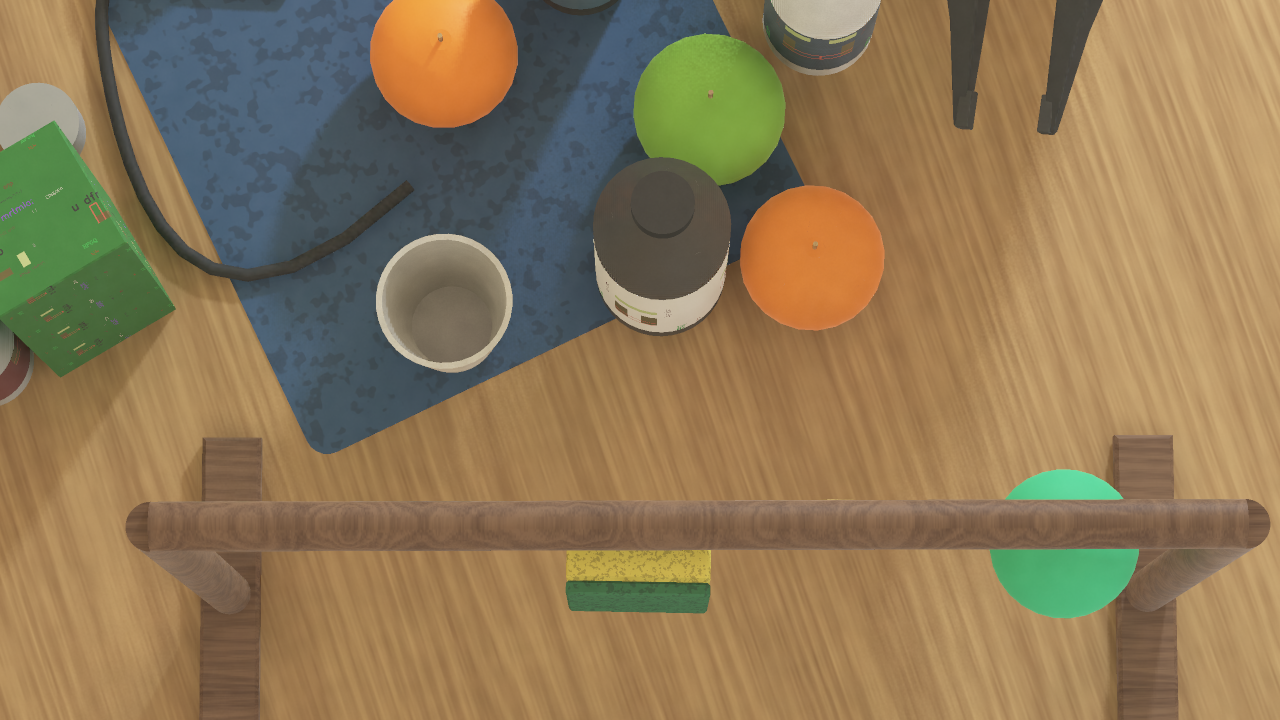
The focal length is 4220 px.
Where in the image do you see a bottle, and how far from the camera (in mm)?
(661, 245), 1993 mm

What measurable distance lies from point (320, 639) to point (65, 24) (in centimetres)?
34.8

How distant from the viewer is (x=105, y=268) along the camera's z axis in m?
1.989

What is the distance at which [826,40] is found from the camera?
6.899 ft

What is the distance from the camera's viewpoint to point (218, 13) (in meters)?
2.193

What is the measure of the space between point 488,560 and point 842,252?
24.2 centimetres

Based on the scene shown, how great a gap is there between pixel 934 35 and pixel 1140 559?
0.293 metres

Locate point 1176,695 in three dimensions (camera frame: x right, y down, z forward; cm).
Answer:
(27.2, 17.0, 213.5)

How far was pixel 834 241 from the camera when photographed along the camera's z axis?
6.920ft

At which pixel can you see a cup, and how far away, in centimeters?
(444, 302), 216.8 centimeters

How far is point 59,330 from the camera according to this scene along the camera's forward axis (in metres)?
2.059

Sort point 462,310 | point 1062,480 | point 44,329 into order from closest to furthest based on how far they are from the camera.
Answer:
1. point 1062,480
2. point 44,329
3. point 462,310

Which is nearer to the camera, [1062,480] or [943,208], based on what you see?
[1062,480]

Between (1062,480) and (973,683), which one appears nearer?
(1062,480)

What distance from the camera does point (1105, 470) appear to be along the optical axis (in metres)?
2.161

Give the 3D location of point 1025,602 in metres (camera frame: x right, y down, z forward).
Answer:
(0.172, 0.108, 1.879)

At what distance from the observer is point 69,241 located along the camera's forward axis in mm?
1963

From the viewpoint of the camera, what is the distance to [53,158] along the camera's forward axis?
1.969 metres

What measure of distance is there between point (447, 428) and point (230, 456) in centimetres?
11.2
